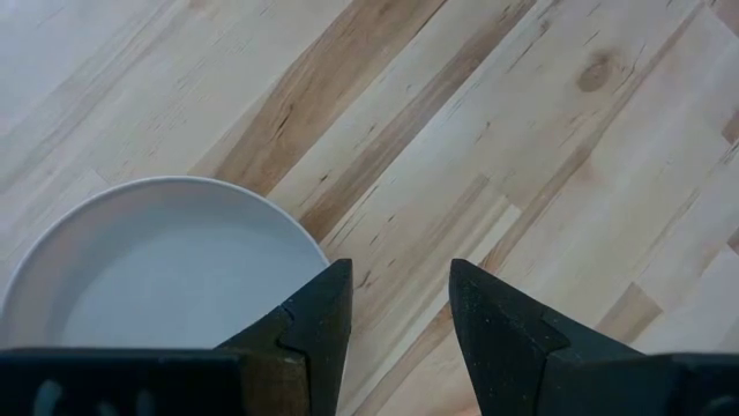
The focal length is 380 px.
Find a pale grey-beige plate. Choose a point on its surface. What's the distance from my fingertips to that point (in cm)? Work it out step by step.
Where the fingertips would meet: at (407, 277), depth ≈ 11.0 cm
Pale grey-beige plate: at (176, 258), depth ≈ 22.5 cm
Ahead = object depth − fingertip depth = 22.5 − 11.0 = 11.5 cm
Right of the fingertips ≈ -12.9 cm
Down from the fingertips ≈ 0.9 cm
Straight-line distance = √(ahead² + right² + down²) = √(11.5² + (-12.9)² + 0.9²) = 17.3 cm
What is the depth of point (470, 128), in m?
0.249
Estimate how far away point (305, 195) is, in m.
0.236
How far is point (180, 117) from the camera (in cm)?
22.7
